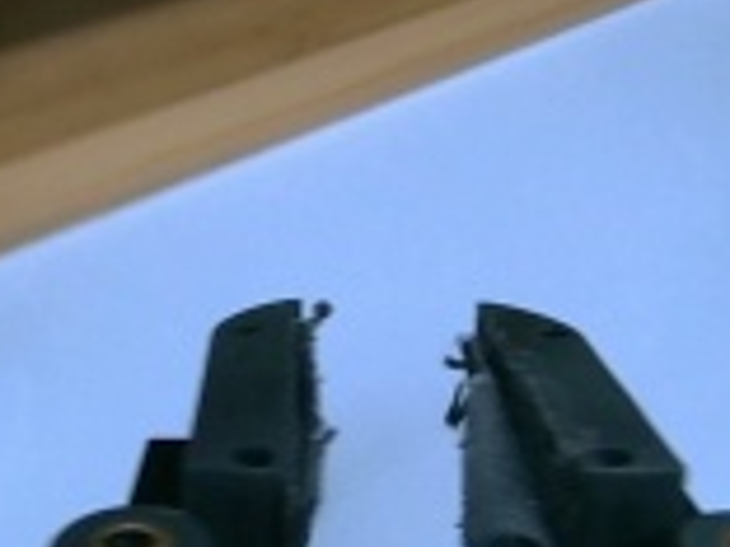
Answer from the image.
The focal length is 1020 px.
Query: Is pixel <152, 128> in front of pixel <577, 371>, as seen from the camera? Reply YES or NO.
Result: NO.
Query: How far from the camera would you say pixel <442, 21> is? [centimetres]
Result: 32.9cm.
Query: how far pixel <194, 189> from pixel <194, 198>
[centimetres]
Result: 0.3cm.
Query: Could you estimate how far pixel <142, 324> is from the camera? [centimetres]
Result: 24.2cm.
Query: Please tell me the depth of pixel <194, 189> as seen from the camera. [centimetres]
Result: 27.3cm.
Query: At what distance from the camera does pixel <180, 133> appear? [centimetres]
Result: 27.3cm.
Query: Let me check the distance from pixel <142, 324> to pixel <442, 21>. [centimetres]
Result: 14.8cm.
